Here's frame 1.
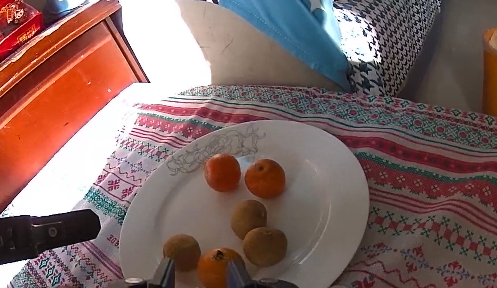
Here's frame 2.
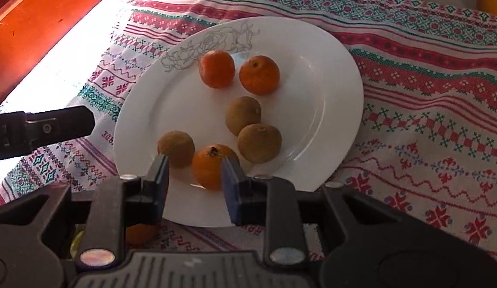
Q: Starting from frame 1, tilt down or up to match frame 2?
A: down
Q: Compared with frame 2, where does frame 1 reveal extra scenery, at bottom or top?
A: top
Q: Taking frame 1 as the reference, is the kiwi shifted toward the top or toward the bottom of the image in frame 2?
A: toward the top
